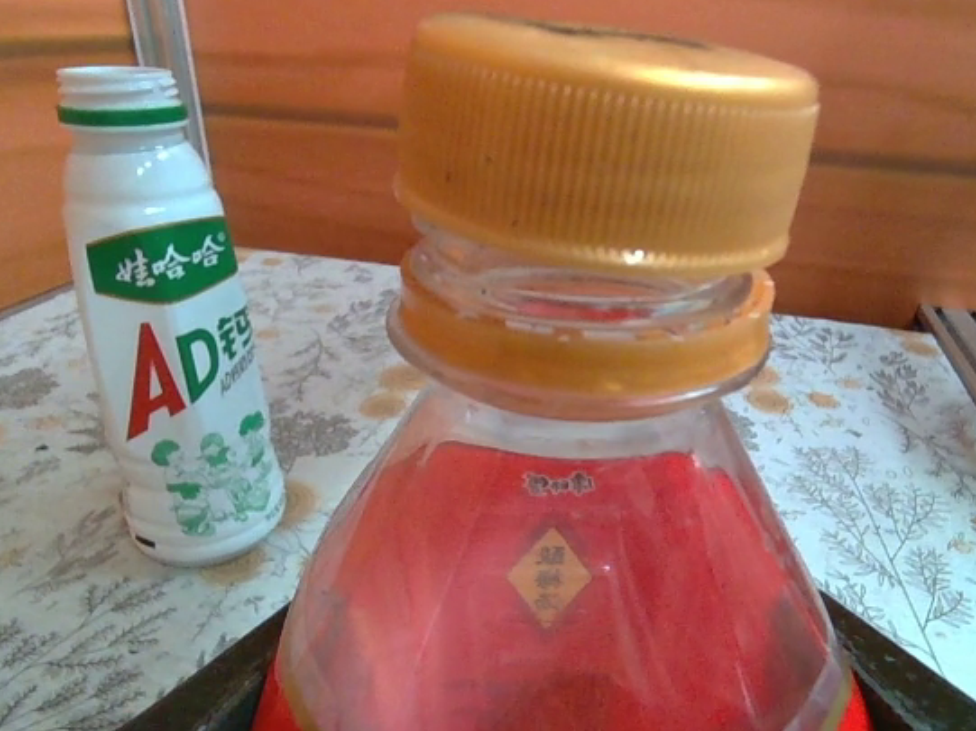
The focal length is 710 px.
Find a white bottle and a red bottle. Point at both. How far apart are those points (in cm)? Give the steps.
White bottle: at (175, 309), depth ≈ 25.6 cm
Red bottle: at (549, 618), depth ≈ 6.4 cm
Gap across the image ≈ 14.5 cm
Depth gap = 25.6 − 6.4 = 19.2 cm
Straight-line distance = √(gap across the image² + depth gap²) = √(14.5² + 19.2²) = 24.1 cm
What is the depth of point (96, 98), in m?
0.23
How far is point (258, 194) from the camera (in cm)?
72.8
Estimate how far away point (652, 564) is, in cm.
6.6
